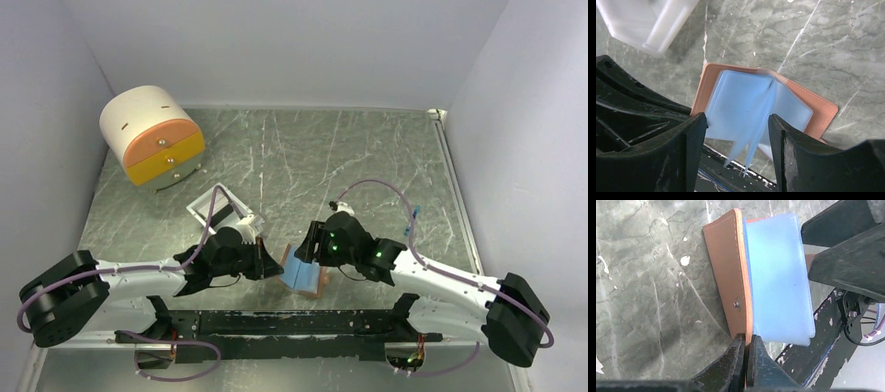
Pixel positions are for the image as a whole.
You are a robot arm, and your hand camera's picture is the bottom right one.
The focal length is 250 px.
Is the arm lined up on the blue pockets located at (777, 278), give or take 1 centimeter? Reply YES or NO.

NO

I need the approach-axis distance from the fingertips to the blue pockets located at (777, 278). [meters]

I'd say 0.022 meters.

